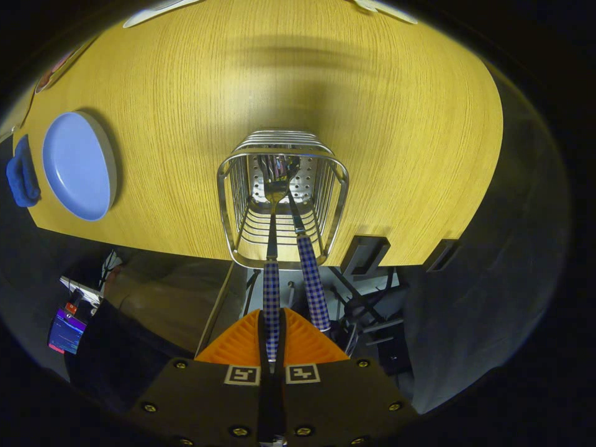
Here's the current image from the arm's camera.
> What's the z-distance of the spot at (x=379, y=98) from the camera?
About 15.6 cm.
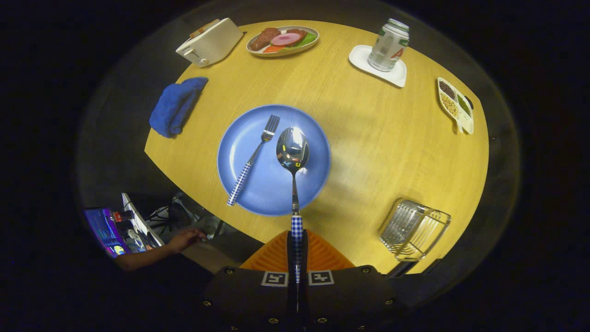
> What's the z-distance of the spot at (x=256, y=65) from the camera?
About 27.3 cm.
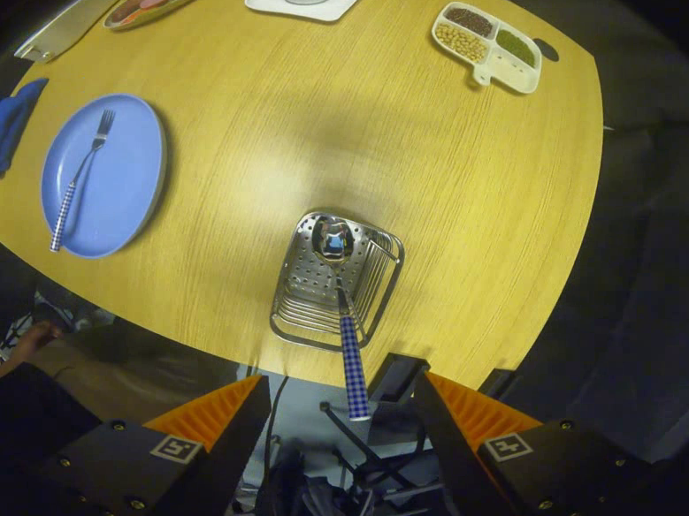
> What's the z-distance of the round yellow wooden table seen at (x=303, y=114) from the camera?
About 25.8 cm.
